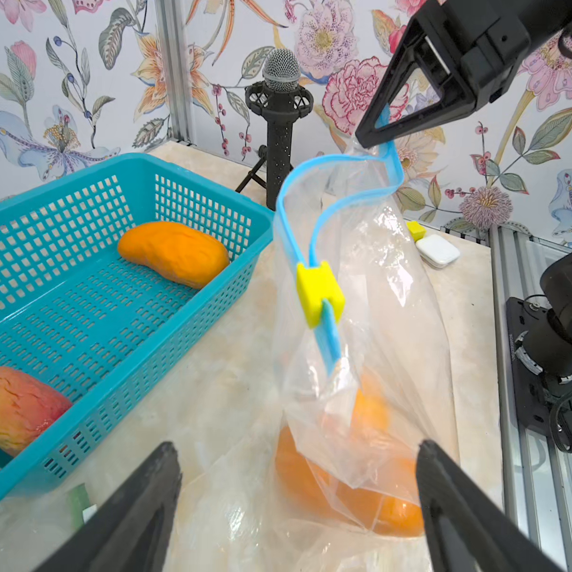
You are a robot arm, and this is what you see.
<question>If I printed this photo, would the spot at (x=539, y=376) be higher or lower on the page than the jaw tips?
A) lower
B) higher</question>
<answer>B</answer>
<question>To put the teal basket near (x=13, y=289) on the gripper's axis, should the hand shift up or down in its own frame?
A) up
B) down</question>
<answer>B</answer>
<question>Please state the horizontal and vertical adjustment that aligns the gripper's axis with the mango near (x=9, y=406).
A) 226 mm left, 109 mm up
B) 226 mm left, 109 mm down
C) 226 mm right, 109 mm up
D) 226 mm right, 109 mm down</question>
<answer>B</answer>
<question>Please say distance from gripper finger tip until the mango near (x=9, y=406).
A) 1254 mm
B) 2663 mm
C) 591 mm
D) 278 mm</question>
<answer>D</answer>
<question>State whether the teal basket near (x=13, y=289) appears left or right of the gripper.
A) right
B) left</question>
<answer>B</answer>
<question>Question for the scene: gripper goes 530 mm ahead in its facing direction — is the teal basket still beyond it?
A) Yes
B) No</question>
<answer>B</answer>
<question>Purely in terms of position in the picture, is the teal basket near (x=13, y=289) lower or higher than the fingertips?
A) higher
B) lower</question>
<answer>A</answer>
